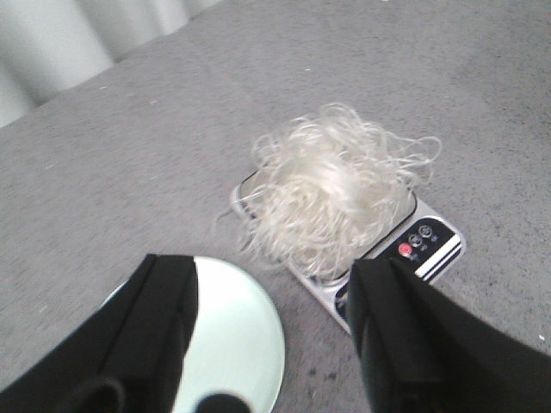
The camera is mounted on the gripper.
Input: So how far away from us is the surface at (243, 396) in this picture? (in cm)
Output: I'd say 36.3 cm.
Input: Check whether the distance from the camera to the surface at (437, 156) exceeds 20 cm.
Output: Yes
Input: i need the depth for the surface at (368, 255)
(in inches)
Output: Close to 15.8 in.
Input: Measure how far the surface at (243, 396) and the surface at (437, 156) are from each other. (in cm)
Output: I'd say 32.3 cm.
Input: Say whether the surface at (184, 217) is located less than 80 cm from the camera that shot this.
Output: Yes
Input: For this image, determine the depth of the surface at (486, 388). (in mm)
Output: 66 mm or so.
